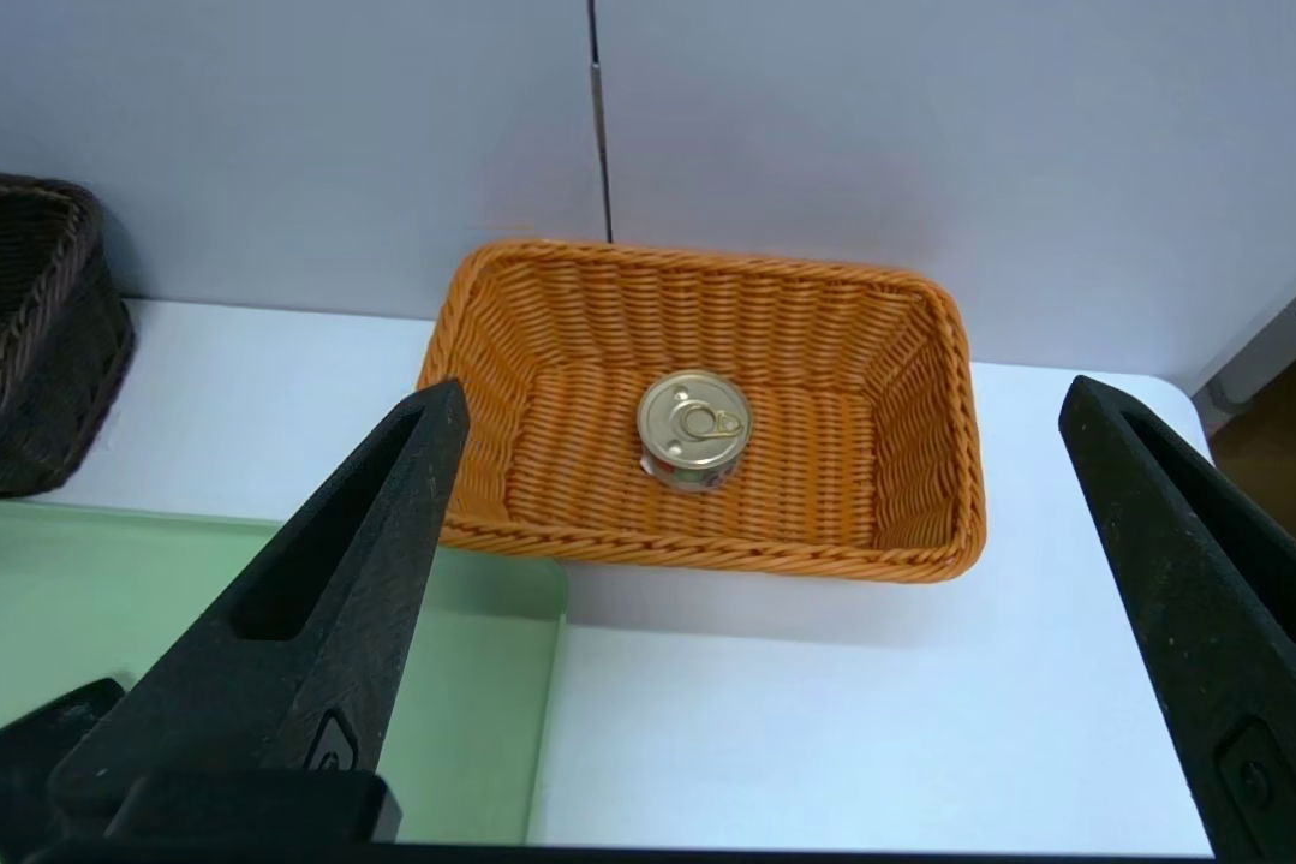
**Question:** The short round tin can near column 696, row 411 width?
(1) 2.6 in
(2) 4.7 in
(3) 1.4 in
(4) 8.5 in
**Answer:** (1)

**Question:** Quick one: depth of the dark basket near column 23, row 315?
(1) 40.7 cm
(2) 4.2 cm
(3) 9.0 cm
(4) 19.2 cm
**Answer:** (1)

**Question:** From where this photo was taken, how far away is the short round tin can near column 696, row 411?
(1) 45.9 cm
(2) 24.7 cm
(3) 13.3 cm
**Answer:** (1)

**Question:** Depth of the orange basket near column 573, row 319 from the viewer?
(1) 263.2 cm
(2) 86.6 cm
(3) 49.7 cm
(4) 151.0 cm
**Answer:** (3)

